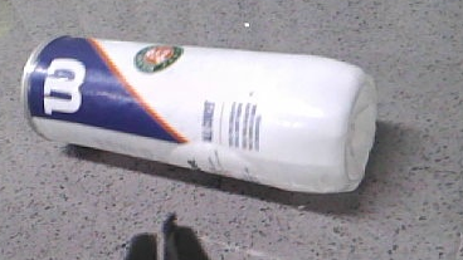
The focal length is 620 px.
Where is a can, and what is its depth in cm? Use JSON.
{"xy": [281, 121], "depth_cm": 30.3}
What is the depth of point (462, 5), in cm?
43.9
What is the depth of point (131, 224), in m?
0.368
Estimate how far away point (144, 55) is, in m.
0.359
